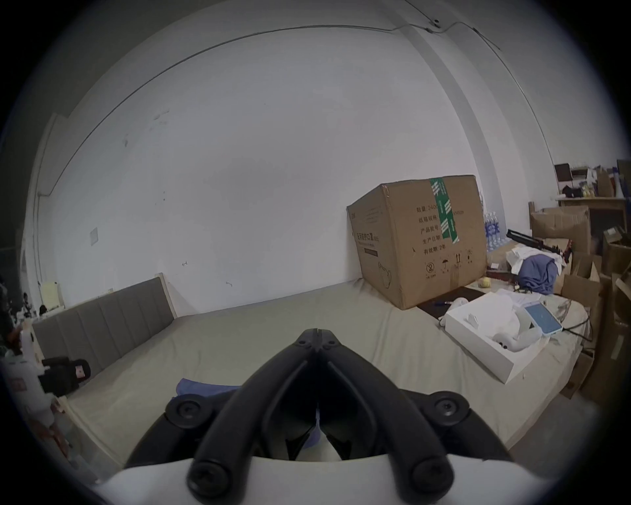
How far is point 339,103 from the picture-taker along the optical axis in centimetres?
115.4

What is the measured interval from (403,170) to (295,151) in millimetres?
804

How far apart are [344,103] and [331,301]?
1.452 m

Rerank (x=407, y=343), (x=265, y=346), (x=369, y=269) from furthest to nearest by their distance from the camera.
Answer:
(x=369, y=269) → (x=265, y=346) → (x=407, y=343)

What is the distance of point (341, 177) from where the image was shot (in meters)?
1.215

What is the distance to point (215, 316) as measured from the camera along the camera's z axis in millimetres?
1087

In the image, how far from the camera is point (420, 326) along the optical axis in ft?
1.729

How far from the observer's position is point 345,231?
1.254 m

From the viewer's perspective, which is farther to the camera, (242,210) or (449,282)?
(242,210)

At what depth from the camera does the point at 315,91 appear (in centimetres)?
113.3

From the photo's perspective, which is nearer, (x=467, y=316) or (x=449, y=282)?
(x=467, y=316)

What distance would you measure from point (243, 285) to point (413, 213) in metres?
1.133

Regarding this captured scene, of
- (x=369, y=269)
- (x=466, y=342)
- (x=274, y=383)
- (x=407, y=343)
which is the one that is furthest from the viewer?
(x=369, y=269)

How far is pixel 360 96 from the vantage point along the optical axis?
115.2cm

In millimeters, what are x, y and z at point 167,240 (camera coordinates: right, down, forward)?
(-1166, -100, 1176)

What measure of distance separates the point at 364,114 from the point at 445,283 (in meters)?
1.325

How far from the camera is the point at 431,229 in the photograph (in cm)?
64.7

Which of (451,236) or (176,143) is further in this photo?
(176,143)

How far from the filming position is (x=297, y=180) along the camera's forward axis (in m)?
1.203

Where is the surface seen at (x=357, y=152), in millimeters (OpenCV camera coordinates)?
(305, -720, 1203)

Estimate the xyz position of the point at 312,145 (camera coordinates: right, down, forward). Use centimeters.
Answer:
(-2.3, -75.4, 118.2)

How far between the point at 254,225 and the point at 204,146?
30.80 inches

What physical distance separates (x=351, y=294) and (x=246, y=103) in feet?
5.278
